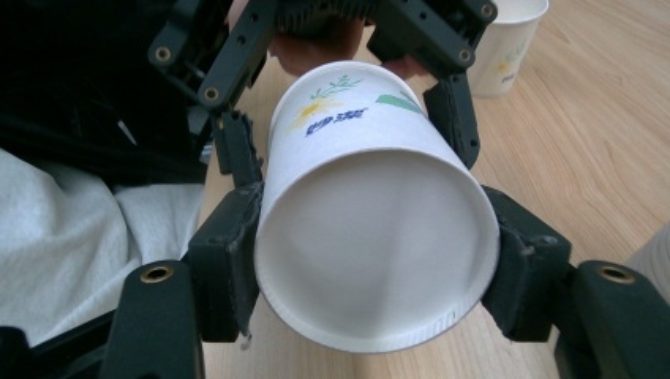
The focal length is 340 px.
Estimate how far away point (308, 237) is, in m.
0.075
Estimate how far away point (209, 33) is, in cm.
13.8
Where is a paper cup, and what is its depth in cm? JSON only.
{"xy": [375, 256], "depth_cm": 7.7}
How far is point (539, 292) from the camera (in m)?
0.071
